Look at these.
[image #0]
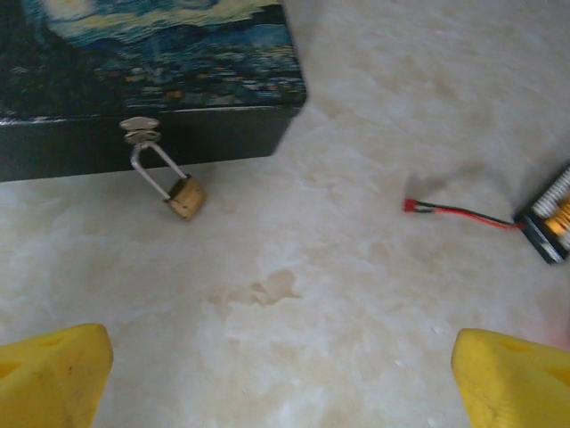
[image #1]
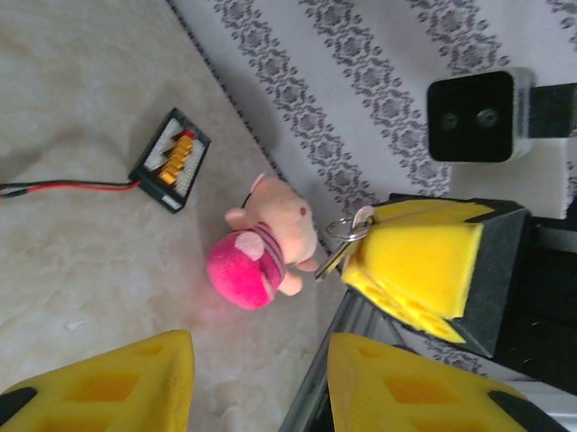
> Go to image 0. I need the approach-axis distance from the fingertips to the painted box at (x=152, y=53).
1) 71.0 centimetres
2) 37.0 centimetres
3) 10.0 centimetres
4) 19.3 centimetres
4
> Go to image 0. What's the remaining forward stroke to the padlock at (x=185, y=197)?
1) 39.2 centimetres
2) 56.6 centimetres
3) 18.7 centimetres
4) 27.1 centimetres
3
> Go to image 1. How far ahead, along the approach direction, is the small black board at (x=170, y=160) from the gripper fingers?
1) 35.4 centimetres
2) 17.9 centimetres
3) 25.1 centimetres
1
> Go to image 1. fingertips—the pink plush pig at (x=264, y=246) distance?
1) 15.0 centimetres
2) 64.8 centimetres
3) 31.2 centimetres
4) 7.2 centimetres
3
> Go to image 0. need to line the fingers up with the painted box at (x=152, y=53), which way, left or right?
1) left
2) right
1
